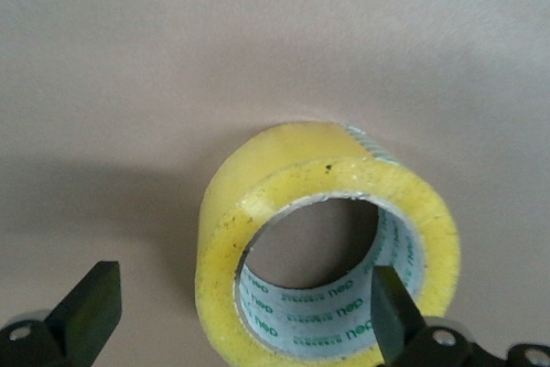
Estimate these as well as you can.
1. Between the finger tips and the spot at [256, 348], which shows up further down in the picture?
In the picture, the spot at [256, 348] appears further down.
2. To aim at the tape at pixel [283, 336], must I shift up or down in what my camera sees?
Down, in the camera frame.
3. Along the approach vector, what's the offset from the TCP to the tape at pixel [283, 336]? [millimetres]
The tape at pixel [283, 336]: 12 mm.
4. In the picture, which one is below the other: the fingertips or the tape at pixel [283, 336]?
In the picture, the tape at pixel [283, 336] is below the fingertips.
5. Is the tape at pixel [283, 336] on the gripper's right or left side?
Hmm, right.
